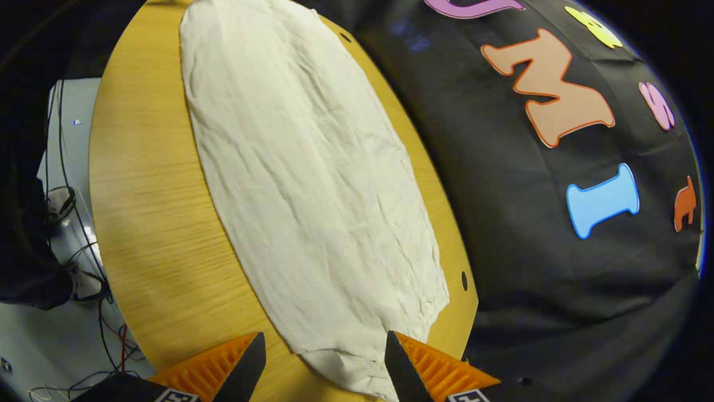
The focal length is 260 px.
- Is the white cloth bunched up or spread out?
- mostly spread out, slightly wrinkled
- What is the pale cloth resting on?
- The pale cloth is resting on a wooden table.
- Depth reading at the table at (150,200)? No need to be exact. Write numbers in words.
- eleven centimetres
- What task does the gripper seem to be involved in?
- It seems to be handling a cloth, perhaps to fold it or smooth it out.
